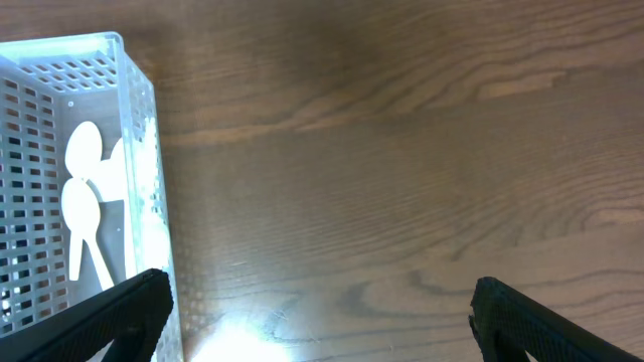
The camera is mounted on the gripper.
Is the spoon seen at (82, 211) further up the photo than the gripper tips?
Yes.
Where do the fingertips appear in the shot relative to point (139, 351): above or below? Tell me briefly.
In the shot, the fingertips are above point (139, 351).
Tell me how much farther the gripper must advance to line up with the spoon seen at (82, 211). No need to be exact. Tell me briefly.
222 millimeters along the approach axis.
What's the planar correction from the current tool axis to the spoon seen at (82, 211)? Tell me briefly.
Go 251 millimeters to the left and 101 millimeters down.
